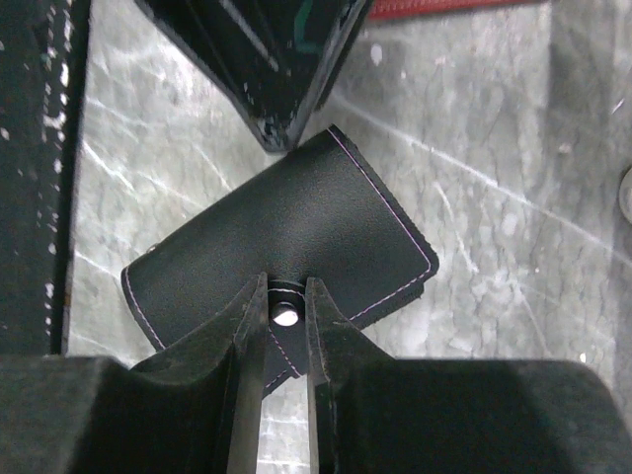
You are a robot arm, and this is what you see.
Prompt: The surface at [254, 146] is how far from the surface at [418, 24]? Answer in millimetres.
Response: 92

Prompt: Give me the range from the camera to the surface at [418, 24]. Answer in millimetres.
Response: 191

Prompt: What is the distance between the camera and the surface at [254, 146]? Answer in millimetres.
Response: 199

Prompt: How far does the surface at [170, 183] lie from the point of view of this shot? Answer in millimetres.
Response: 202

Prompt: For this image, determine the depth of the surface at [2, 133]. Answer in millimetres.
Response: 200

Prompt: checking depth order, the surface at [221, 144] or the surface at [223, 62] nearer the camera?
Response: surface at [223, 62]

